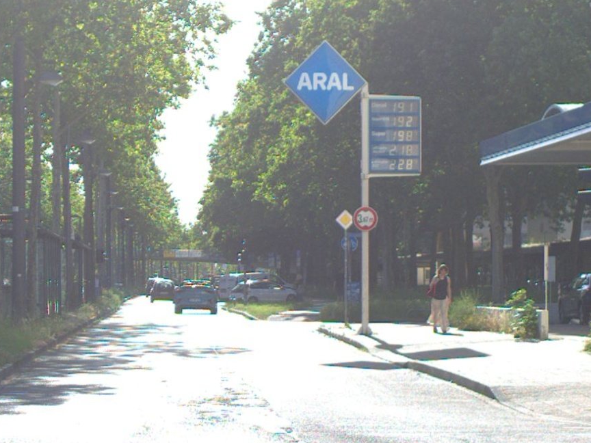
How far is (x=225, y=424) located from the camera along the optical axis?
23.2 meters

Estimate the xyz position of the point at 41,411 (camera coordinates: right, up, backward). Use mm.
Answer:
(-2707, -2014, -24865)

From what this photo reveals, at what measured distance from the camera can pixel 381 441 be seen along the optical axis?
21429mm

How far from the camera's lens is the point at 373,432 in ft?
75.0

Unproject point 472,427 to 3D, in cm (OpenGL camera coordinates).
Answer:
(182, -211, -2427)

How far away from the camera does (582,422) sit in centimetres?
2537

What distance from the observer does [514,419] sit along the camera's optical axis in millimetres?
25223

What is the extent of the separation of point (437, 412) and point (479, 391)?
14.6ft

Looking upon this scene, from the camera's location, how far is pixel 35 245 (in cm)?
5421

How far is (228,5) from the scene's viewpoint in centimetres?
7219

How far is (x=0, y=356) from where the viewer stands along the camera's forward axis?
1343 inches

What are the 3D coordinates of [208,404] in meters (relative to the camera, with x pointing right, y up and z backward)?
(-1.00, -2.07, -26.67)

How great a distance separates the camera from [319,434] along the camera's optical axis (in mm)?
22386
